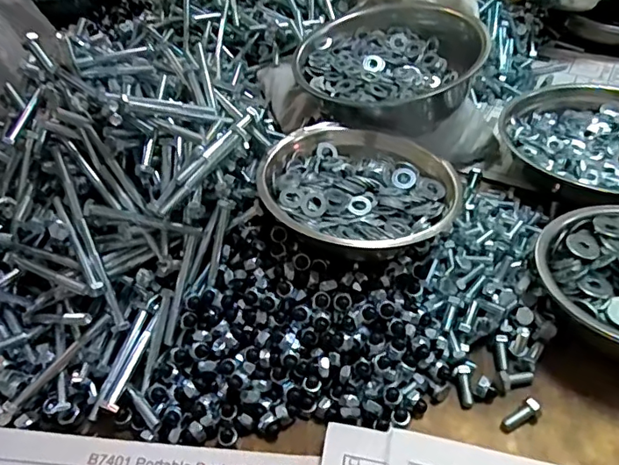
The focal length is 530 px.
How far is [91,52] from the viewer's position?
520mm

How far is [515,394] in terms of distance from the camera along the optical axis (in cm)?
44.4

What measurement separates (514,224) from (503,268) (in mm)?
78

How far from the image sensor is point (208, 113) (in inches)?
20.21

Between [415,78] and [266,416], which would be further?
[415,78]

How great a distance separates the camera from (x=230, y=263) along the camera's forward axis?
0.49 m

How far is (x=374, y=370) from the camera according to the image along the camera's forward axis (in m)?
0.44

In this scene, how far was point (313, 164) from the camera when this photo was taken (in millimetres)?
526

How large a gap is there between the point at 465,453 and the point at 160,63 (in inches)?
18.44

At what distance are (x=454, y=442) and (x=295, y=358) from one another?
13.9 cm

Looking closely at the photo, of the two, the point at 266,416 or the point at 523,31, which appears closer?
the point at 266,416

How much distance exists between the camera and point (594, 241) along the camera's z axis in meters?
0.48

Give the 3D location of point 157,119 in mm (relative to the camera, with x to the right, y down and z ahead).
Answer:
(-140, -104, 486)

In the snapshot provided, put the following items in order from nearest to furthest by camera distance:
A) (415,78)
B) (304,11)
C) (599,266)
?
(599,266)
(415,78)
(304,11)

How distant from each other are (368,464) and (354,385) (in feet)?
0.23

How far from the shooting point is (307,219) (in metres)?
0.46

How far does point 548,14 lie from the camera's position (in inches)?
36.81

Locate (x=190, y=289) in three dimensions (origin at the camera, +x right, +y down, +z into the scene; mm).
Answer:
(-109, 52, 483)

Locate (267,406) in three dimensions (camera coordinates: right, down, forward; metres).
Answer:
(-0.034, 0.142, 0.431)

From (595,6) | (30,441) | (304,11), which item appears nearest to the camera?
(30,441)

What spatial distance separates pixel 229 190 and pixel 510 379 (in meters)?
0.29

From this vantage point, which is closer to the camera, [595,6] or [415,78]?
[415,78]

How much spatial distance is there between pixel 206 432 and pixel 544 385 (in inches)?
11.29
